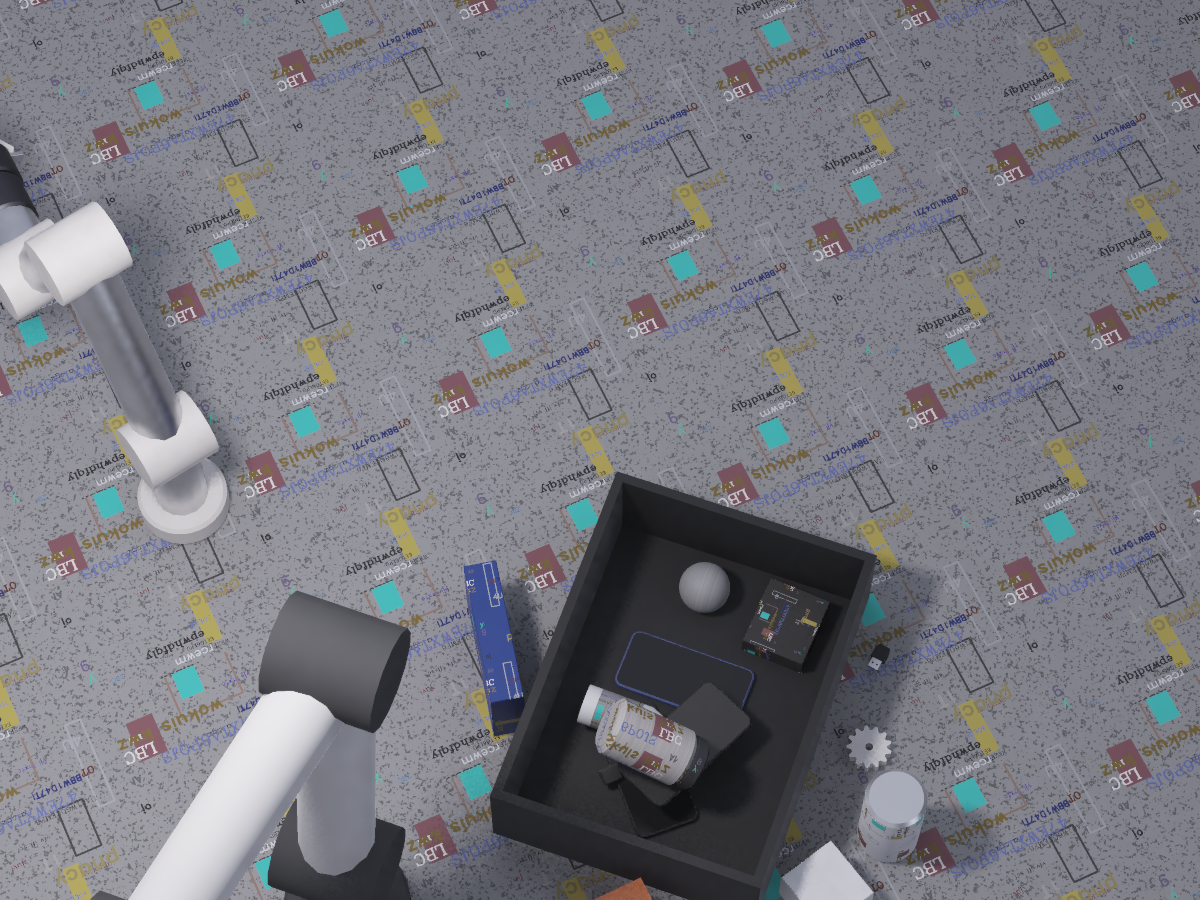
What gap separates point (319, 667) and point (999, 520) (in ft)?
3.34

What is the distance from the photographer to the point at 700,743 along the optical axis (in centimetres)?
351.0

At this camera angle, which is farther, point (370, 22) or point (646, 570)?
point (370, 22)

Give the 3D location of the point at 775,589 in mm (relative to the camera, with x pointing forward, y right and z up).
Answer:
(3672, 195, -155)

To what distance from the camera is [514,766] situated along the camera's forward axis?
11.509 feet

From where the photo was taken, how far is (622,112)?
3.97 m

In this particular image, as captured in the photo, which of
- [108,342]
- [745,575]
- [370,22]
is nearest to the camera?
[108,342]

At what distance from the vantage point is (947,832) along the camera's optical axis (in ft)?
11.76

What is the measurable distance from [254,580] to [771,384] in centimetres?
63.5

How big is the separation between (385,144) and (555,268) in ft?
0.87

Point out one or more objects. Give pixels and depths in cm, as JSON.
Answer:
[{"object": "box", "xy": [785, 625], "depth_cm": 365.4}, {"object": "plug", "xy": [878, 656], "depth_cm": 366.2}]

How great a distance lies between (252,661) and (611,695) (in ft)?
1.33

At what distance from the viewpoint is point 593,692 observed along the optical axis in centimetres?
359.2

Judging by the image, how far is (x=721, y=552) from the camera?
12.159ft

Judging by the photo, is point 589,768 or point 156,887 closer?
point 156,887

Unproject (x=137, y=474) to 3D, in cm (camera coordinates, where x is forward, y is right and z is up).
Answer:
(376.7, -52.7, -2.8)

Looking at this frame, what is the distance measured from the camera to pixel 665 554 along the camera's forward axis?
372.1 cm

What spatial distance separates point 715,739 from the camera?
3573 millimetres
